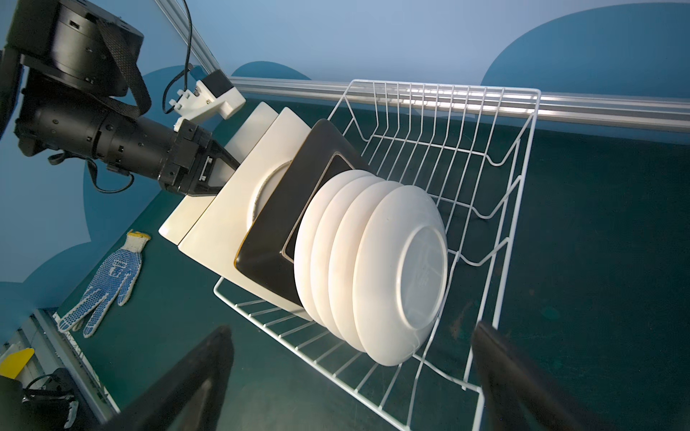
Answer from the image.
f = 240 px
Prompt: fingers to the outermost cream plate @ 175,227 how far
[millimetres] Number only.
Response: 260

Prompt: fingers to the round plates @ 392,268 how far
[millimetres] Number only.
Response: 156

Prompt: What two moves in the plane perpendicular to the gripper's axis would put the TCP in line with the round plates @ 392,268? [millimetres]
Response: right 48 / down 81

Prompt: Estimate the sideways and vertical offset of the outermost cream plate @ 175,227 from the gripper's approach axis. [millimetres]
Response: left 189 / down 63

